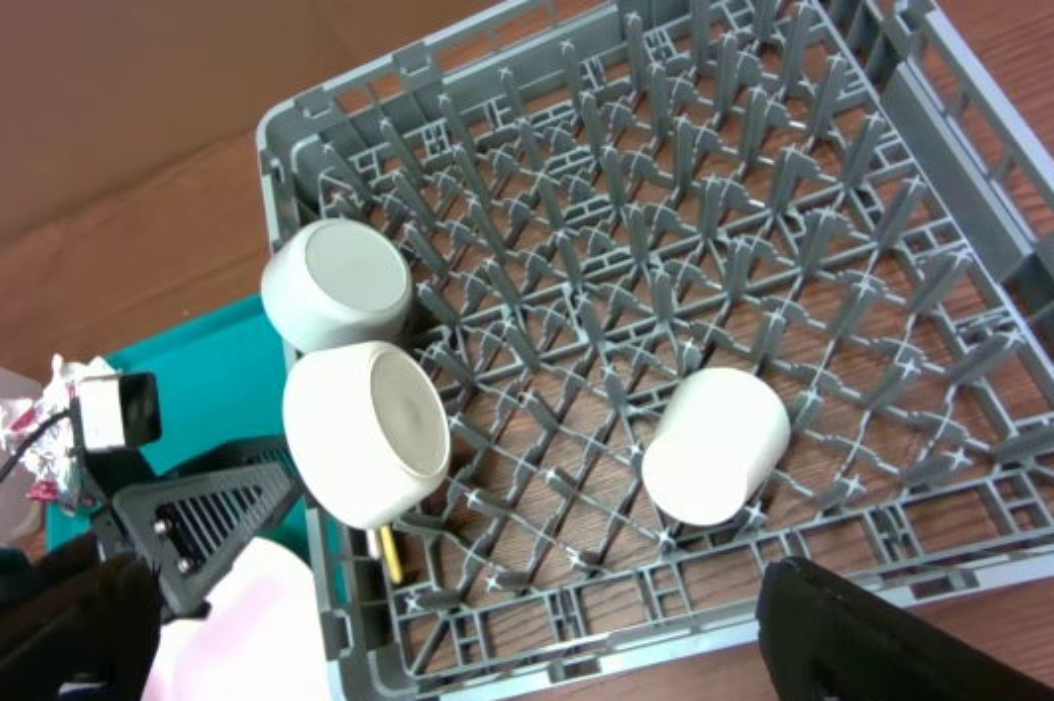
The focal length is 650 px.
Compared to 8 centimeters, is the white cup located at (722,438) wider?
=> No.
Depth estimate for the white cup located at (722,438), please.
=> 346 millimeters.
